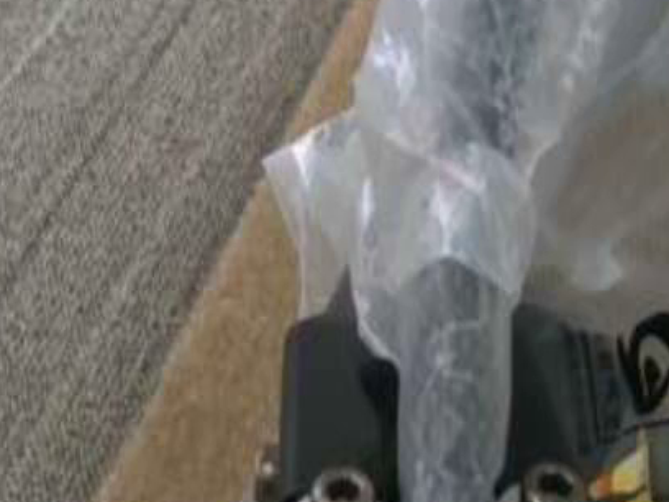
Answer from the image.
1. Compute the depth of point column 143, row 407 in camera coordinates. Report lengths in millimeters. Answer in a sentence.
It's roughly 407 mm from the lens.
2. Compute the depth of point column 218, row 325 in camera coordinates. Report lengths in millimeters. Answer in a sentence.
It's roughly 430 mm from the lens.
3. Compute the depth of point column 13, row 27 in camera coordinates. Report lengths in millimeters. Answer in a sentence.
It's roughly 530 mm from the lens.
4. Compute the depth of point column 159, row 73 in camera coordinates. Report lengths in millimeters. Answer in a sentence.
It's roughly 522 mm from the lens.
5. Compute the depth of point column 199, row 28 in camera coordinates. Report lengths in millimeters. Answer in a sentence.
It's roughly 544 mm from the lens.
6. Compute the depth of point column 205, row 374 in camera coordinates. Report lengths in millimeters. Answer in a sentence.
It's roughly 416 mm from the lens.
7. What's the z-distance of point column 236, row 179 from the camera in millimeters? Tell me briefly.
Roughly 485 mm from the viewpoint.
